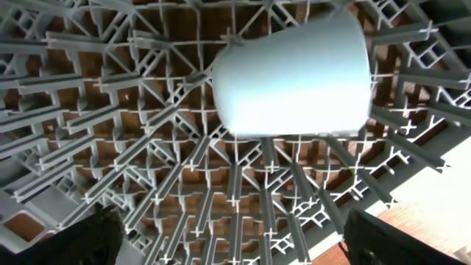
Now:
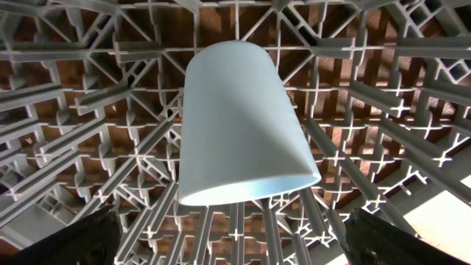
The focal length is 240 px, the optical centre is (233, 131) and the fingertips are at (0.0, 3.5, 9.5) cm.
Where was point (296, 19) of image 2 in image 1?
[284, 15]
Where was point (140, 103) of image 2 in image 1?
[150, 91]
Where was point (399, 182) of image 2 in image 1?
[384, 162]
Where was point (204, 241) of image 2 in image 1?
[205, 217]
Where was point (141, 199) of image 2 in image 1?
[149, 179]
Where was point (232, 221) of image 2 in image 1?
[230, 191]
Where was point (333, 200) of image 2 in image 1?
[323, 180]
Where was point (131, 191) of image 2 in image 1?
[140, 172]
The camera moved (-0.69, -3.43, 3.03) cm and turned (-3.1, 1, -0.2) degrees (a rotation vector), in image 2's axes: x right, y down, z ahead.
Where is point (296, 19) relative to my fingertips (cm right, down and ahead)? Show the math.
In image 1: (284, 15)
Lens distortion: small
With the camera's turn undone = (284, 15) rotated by (3.1, -1, 0.2) degrees = (281, -1)
Shift in y = -1 - 19 = -20 px
Pixels from centre = -1 - 131 = -132 px
Depth = (focal length * move down - pixels from centre * move ahead) / shift = (240 * (-3.43) - (-132) * 3.03) / (-20) = (-823.2 - (-399.96)) / (-20) = -423.24 / (-20) = 21.2 cm
Right of the camera ≈ 5.6 cm
Down from the camera ≈ -10.0 cm
Offset = (right, down, depth) - fingertips = (5.6, -10.0, 21.2) - (0.0, 3.5, 9.5) = (5.6, -13.5, 11.7) cm
Between the fingers? no
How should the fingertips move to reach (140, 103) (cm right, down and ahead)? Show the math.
In image 1: (150, 91)
Lens distortion: small
With the camera's turn undone = (150, 91) rotated by (3.1, -1, 0.2) degrees = (145, 77)
Shift in y = 77 - 103 = -26 px
Pixels from centre = 77 - 131 = -54 px
Depth = (focal length * move down - pixels from centre * move ahead) / shift = (240 * (-3.43) - (-54) * 3.03) / (-26) = (-823.2 - (-163.62)) / (-26) = -659.58 / (-26) = 25.4 cm
Right of the camera = (x - centre x) * depth / focal length = (140 - 233) * 25.4 / 240 = -9.8 cm
Down from the camera = (y - centre y) * depth / focal length = (103 - 131) * 25.4 / 240 = -3.0 cm
Offset = (right, down, depth) - fingertips = (-9.8, -3.0, 25.4) - (0.0, 3.5, 9.5) = (-9.8, -6.5, 15.9) cm
Between the fingers? no
